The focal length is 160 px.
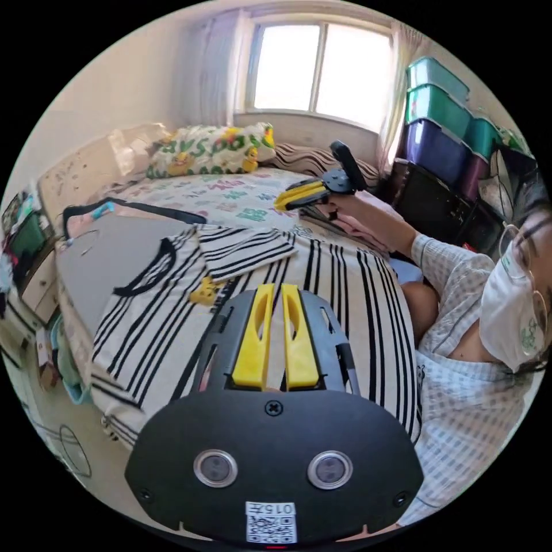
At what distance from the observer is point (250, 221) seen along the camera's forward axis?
0.669 metres

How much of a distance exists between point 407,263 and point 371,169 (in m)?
1.047

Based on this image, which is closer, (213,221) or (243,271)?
(243,271)

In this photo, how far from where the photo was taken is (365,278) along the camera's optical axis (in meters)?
0.490

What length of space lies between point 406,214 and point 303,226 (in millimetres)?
1057

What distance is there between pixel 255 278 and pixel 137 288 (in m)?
0.372

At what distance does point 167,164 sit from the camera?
1103 mm

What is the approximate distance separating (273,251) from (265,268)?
0.261ft

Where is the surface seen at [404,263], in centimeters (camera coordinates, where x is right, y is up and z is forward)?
(100.5, 14.2, 104.2)

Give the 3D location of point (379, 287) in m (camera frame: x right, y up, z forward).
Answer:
(0.333, -0.022, 0.466)

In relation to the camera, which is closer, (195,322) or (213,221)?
(195,322)

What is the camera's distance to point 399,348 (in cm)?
32.7

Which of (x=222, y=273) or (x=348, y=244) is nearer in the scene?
(x=222, y=273)

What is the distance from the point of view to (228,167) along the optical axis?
1186mm

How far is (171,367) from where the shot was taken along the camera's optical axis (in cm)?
26.4

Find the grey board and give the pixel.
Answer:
[121,253]

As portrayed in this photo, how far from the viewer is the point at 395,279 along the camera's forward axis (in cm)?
50.6

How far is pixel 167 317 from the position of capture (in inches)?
13.25
